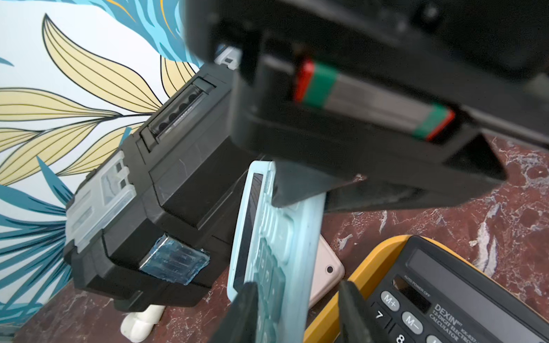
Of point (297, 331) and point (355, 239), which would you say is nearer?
point (297, 331)

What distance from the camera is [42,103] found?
455 millimetres

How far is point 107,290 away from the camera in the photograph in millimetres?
291

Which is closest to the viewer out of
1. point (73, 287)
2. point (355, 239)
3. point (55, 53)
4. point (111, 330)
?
point (355, 239)

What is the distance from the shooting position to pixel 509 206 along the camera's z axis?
24.7 centimetres

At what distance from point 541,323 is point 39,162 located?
2.392 feet

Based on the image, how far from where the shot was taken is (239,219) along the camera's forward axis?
0.231m

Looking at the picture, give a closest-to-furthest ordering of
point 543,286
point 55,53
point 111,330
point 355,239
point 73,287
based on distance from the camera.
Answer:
point 543,286 → point 355,239 → point 55,53 → point 111,330 → point 73,287

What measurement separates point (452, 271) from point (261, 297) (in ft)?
0.580

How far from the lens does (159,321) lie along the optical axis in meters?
0.416

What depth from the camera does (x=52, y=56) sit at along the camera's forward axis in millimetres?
431

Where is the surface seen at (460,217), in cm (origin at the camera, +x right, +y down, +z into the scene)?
(22.7, 5.3, 26.7)

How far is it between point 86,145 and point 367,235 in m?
0.563

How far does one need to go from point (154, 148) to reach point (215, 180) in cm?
9.8

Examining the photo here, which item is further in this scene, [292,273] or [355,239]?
[355,239]

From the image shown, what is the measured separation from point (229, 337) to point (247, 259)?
0.470 feet

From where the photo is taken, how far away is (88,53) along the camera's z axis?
449 mm

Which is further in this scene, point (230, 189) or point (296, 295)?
point (230, 189)

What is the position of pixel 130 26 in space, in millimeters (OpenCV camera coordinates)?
(-267, -257, 456)

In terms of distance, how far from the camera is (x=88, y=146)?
1.702 feet

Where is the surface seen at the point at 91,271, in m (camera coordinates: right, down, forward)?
(-0.193, 0.099, 0.277)

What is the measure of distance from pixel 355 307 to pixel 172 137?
12.06 inches

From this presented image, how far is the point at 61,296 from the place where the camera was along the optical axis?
1.923ft
